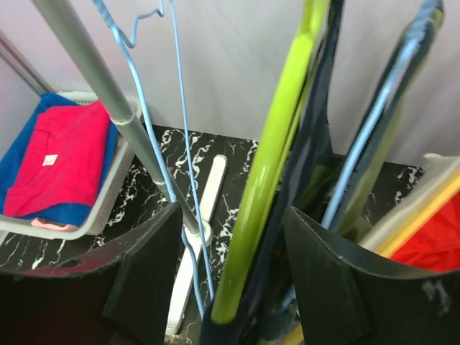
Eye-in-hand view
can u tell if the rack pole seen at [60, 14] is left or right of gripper left
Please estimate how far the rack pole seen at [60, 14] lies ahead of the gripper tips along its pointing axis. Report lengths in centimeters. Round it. 10 cm
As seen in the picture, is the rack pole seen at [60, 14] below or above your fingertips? above
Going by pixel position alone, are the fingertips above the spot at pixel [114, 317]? yes
